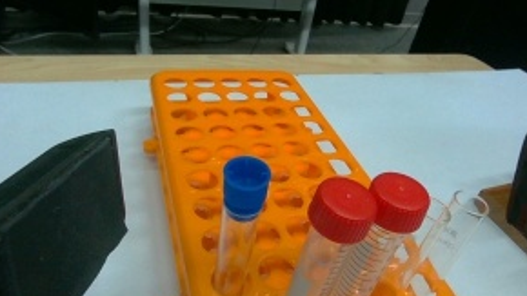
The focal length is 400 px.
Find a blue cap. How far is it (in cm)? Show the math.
Pixel: (248, 171)
Edges: (247, 157), (247, 220)
Size in the image = 220 - 157 = 63 px
Real size ≈ 2.2 cm
Distance from the camera = focal length × real size / size in the image = 400 × 2.2 / 63 = 14.0 cm
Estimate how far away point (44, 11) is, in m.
1.644
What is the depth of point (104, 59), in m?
0.455
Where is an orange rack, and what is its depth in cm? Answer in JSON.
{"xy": [228, 115], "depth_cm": 28.8}
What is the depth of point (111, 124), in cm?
33.2
